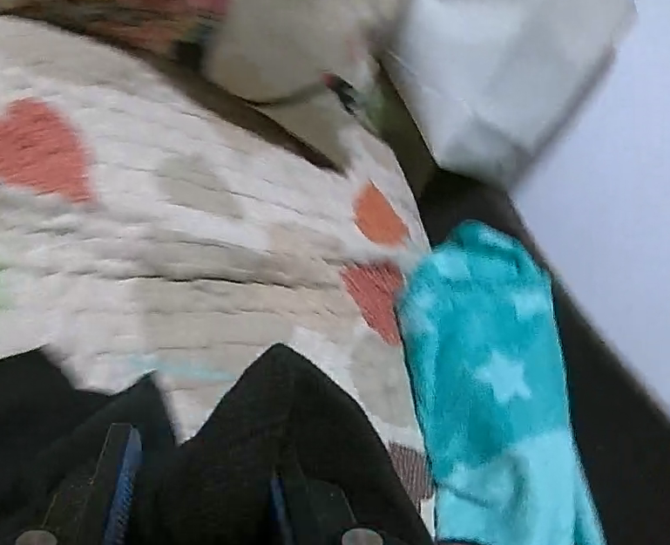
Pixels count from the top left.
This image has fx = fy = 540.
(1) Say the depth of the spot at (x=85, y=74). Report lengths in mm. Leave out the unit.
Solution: 306
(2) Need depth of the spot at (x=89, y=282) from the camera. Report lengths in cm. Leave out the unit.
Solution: 25.4
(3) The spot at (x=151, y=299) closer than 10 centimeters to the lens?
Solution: nope
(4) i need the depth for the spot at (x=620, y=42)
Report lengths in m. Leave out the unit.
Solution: 0.624
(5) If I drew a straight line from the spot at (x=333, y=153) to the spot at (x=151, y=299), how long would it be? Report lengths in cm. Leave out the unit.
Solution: 26.2
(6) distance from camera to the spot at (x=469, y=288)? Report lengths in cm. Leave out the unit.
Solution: 49.4
